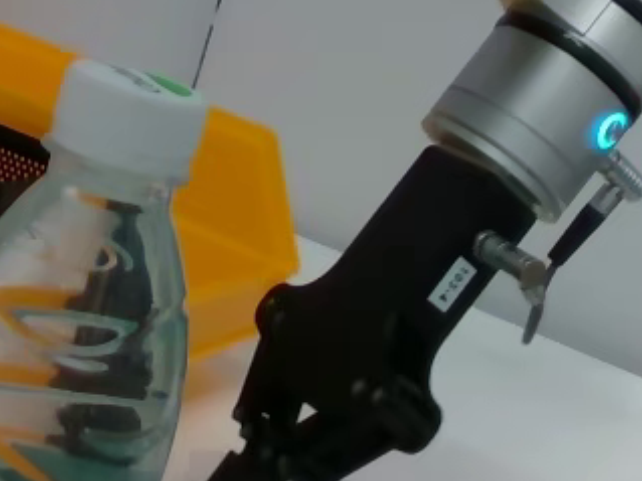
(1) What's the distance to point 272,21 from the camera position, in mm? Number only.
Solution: 932
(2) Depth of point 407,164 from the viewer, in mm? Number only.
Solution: 917
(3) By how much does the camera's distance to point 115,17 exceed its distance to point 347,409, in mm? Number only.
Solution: 418
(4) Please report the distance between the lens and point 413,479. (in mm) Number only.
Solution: 558
